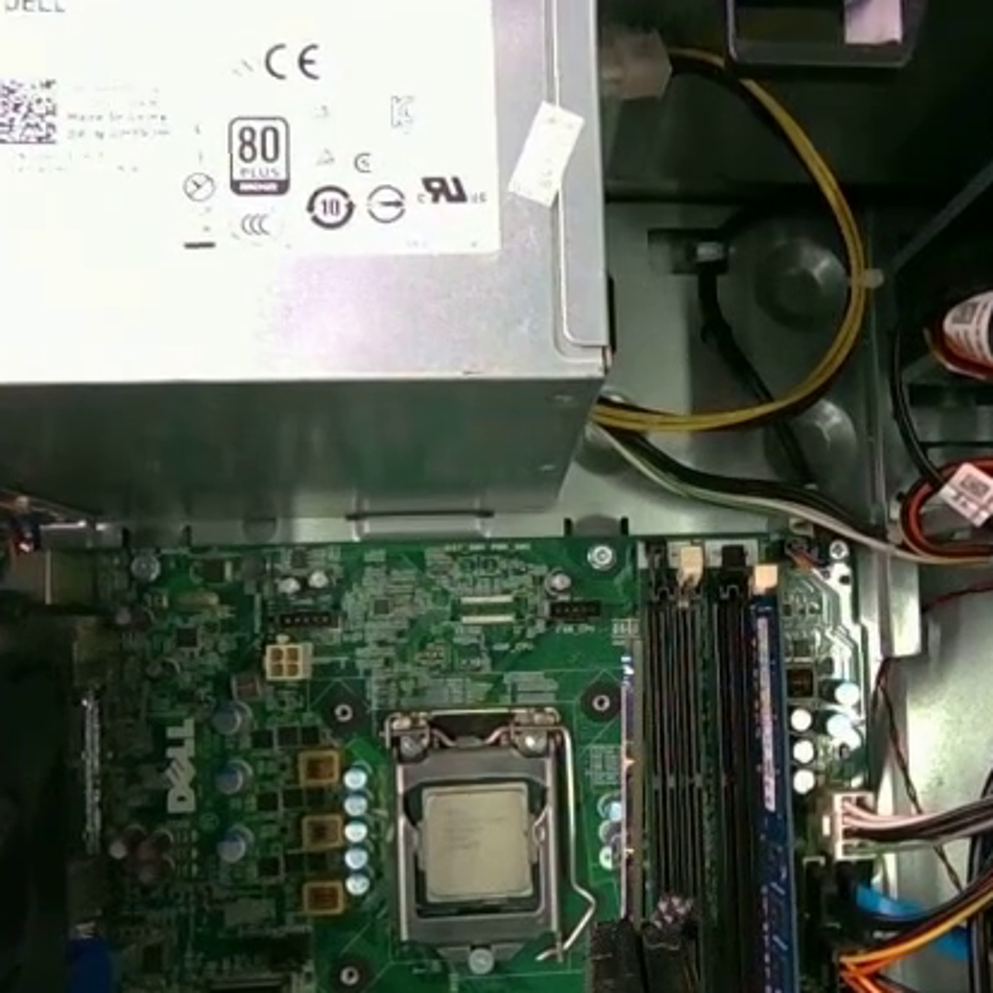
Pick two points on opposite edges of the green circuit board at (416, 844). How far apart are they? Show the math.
Real size ≈ 14.8 cm
Edges: (101, 844), (620, 844)
Size in the image = 620 − 101 = 519 px
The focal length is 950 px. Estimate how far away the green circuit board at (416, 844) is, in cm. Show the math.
Depth = focal length × real size / size in the image = 950 × 14.8 / 519 = 27.1 cm
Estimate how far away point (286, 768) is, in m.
0.273
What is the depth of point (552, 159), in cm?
14.4
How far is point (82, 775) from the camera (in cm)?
26.8
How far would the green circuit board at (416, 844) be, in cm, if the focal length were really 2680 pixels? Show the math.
Depth = focal length × real size / size in the image = 2680 × 14.8 / 519 = 76.4 cm
